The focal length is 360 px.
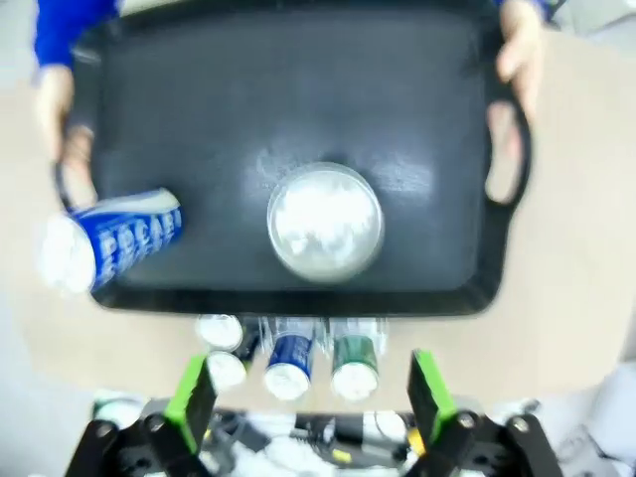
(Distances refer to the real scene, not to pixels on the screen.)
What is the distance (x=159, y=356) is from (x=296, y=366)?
29.7 cm

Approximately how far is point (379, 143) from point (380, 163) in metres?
0.017

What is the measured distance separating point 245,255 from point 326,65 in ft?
0.616

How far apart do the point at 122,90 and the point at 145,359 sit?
42.6 centimetres

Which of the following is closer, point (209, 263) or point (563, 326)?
point (209, 263)

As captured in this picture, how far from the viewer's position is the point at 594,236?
1.446ft

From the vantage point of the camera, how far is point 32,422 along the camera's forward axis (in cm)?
184.9

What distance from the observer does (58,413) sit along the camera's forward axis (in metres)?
1.764

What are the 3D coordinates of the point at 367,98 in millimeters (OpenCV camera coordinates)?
(42, -127, 290)

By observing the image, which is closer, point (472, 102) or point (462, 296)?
point (472, 102)

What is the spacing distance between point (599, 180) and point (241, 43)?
1.703 feet

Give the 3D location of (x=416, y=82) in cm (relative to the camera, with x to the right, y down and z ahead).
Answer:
(8.5, -14.2, 28.3)

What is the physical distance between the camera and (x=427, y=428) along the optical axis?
10.1 cm

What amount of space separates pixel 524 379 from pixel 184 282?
531 mm

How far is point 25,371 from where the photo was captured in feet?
5.605

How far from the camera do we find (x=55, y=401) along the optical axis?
173.6 cm

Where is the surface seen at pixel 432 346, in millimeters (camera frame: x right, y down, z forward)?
(166, 144, 495)

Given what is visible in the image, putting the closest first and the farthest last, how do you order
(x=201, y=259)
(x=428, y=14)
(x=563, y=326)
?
(x=428, y=14)
(x=201, y=259)
(x=563, y=326)

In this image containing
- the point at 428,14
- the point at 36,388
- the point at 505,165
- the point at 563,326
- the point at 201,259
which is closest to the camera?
the point at 428,14

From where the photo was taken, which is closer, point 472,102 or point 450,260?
point 472,102

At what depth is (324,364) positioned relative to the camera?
0.512m

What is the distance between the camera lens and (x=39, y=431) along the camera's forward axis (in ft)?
6.119

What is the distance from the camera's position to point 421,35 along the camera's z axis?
271 millimetres
